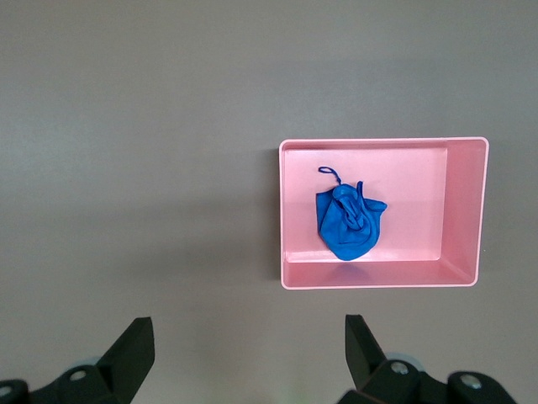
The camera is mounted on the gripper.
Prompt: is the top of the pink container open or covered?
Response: open, no lid

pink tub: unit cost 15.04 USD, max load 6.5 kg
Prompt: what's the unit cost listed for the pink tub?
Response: The pink tub's unit cost is 15.04 USD.

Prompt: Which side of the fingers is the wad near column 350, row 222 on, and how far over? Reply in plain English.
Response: Looks like 152 mm to the right.

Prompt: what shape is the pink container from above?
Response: rectangular with rounded corners

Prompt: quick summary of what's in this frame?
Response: A pink plastic tub with a bunched-up blue cloth item in it sits on a plain grey surface, with two black gripper fingers at the bottom edge.

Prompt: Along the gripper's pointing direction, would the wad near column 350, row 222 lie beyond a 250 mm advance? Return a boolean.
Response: true

